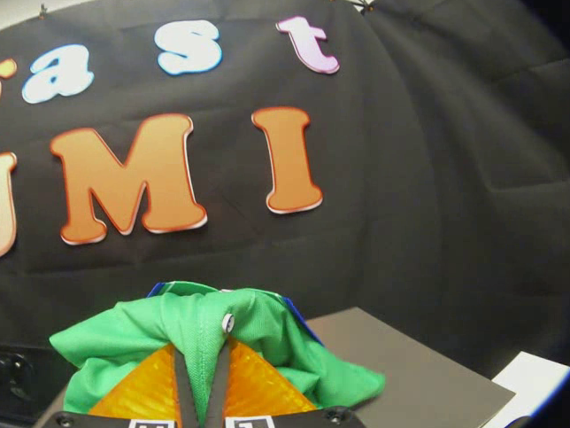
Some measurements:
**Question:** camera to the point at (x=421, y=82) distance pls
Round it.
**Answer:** 34 inches

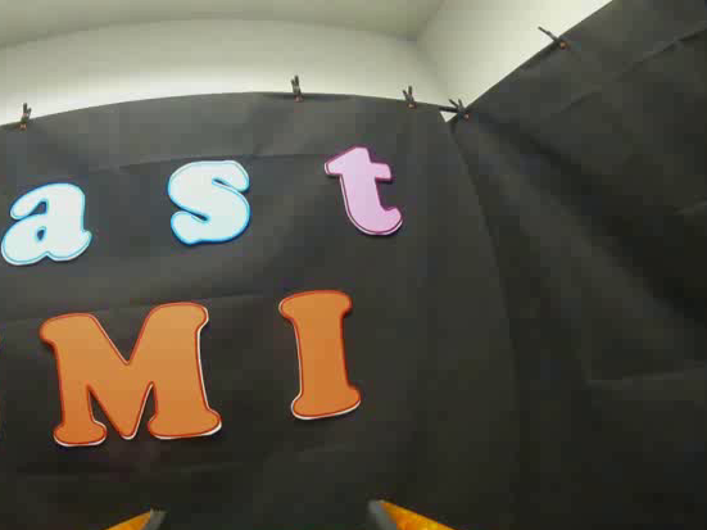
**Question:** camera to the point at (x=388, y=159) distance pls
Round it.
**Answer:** 47 inches

